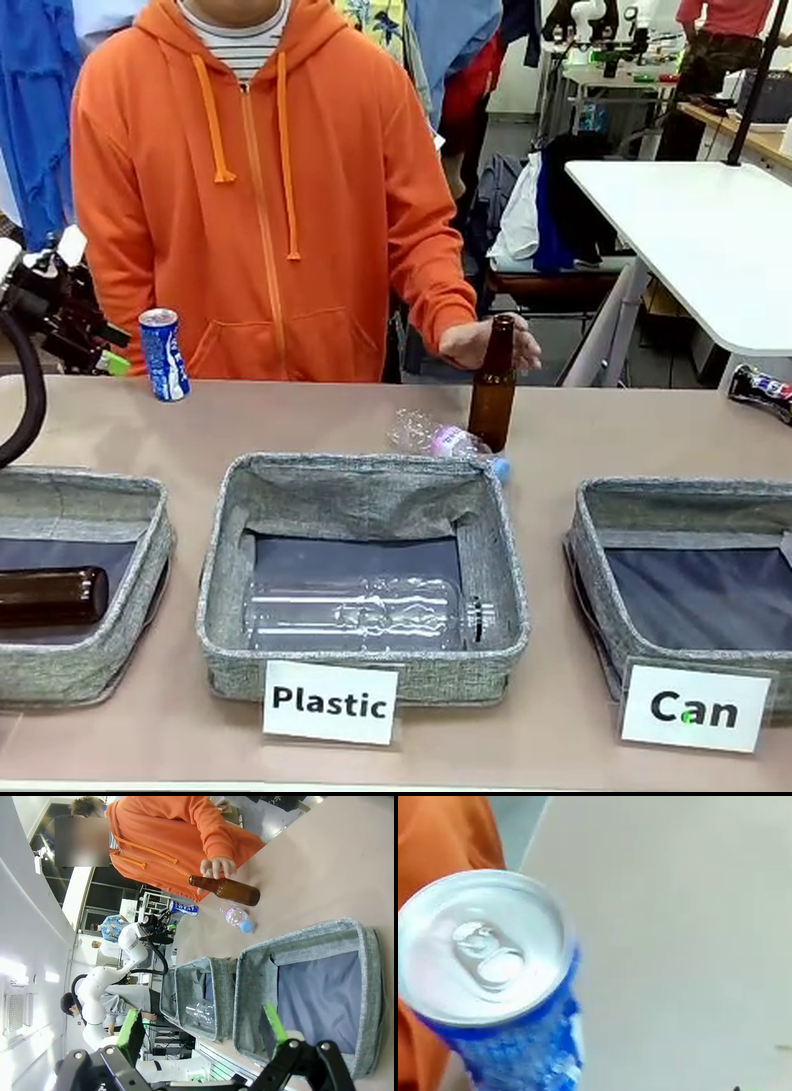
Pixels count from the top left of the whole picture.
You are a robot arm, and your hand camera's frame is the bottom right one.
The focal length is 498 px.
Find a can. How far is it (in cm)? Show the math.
Pixel: (491, 999)
Edges: (442, 1039), (576, 939)
Apparent size = √((576 − 442)² + (1039 − 939)²) = 167 px
Actual size ≈ 4.5 cm
Distance = focal length × actual size ÷ apparent size = 498 × 4.5 ÷ 167 = 13.4 cm
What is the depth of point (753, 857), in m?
0.315
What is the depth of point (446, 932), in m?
0.135
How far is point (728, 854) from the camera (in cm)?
31.6
